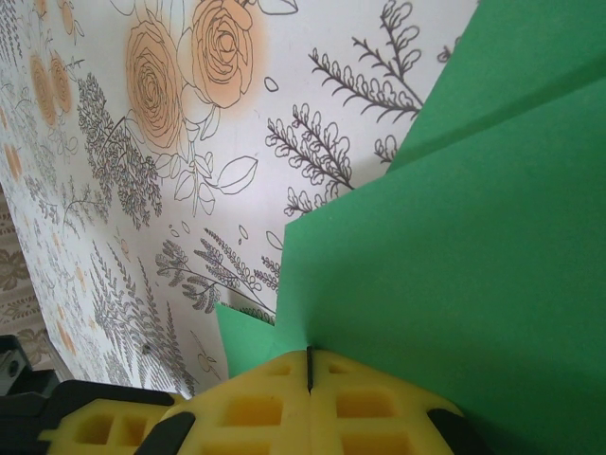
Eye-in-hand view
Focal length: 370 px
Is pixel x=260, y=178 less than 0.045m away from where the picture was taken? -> nope
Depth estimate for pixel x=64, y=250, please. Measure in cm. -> 29cm
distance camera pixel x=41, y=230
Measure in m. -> 0.35m
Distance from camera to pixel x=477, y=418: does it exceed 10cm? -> nope
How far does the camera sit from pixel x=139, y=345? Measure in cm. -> 21cm
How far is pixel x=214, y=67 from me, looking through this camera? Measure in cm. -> 9cm
